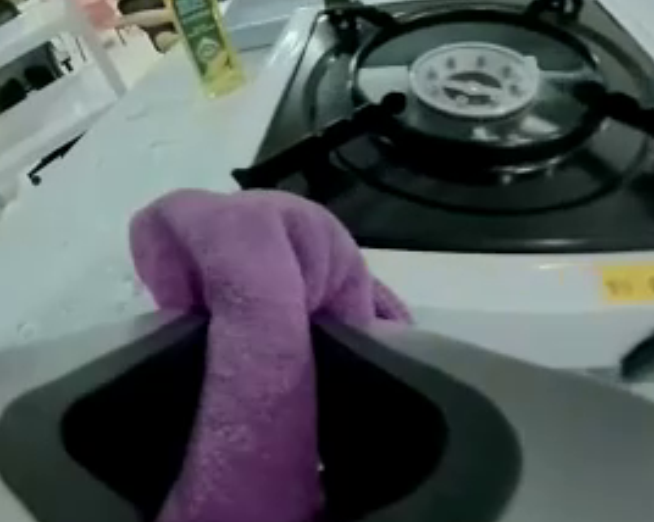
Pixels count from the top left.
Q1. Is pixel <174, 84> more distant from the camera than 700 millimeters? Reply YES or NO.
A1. NO

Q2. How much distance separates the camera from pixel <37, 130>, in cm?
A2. Estimated at 109 centimeters.

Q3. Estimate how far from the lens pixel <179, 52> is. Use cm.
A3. Depth: 44 centimeters.

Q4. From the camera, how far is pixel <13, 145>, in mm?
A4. Roughly 1064 millimeters from the viewpoint.

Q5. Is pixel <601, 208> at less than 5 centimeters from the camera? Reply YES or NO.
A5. NO

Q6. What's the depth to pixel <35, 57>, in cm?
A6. Maybe 131 centimeters.

